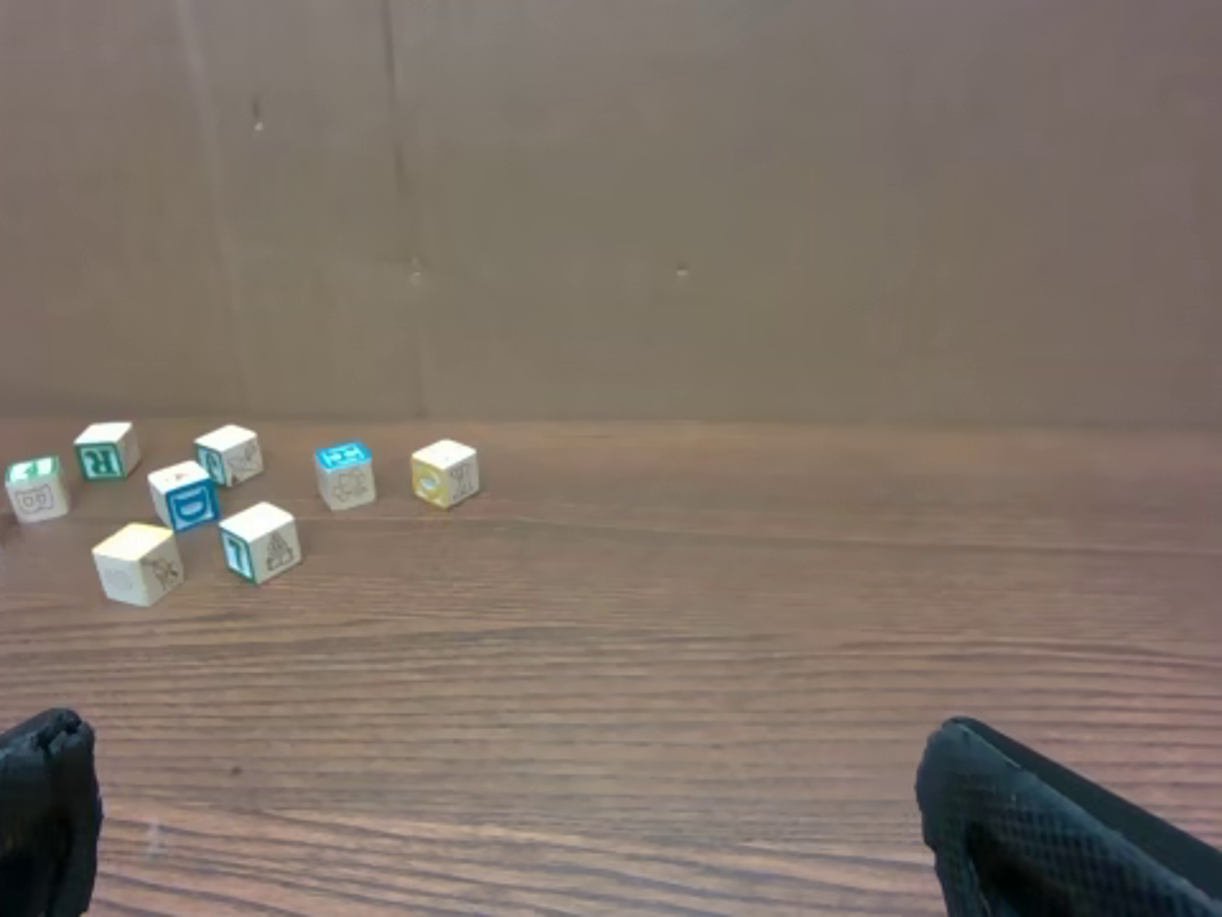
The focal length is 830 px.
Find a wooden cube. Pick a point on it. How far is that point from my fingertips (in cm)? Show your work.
Where the fingertips would meet: at (525, 758), depth ≈ 9.5 cm
Wooden cube: at (136, 559), depth ≈ 42.9 cm
Forward = object depth - fingertip depth = 42.9 - 9.5 = 33.4 cm
Right of the fingertips ≈ -20.4 cm
Down from the fingertips ≈ 1.9 cm
Total distance = √(forward² + right² + down²) = √(33.4² + (-20.4)² + 1.9²) = 39.2 cm
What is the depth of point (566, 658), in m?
0.39
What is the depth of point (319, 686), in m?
0.38
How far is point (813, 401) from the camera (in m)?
0.61
